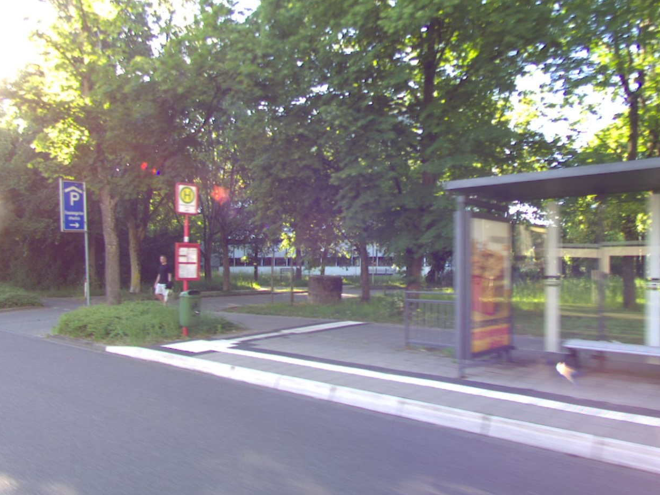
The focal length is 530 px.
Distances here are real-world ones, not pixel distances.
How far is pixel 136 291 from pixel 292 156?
13.8 metres

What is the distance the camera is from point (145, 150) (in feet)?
43.6

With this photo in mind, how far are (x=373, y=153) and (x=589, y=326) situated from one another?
20.1ft

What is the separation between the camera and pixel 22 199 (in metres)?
25.3

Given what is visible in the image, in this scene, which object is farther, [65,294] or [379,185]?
[65,294]

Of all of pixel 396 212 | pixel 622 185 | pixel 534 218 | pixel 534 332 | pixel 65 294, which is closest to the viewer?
pixel 622 185

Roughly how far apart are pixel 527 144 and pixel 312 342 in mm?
8022

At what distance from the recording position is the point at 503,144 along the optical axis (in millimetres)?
11984

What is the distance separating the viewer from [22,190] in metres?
23.8

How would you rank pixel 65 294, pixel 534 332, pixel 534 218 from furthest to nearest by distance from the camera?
pixel 534 218, pixel 65 294, pixel 534 332

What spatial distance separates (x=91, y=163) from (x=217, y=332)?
5.36 meters

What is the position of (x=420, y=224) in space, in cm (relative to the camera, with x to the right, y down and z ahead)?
(232, -57, 1350)

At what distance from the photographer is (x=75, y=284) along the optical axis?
30.5m

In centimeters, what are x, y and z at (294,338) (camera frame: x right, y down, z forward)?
(-71, 180, 1090)

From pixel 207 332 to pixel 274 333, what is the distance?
4.74 ft

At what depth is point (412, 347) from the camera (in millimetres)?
9168

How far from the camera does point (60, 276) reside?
3078cm

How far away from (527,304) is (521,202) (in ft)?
38.4

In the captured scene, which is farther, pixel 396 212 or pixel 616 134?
pixel 616 134

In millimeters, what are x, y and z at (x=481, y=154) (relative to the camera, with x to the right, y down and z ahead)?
(4130, -2447, 14423)

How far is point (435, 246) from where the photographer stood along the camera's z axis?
42.5ft

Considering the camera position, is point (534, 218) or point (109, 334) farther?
point (534, 218)

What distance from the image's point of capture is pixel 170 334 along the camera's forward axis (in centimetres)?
1094
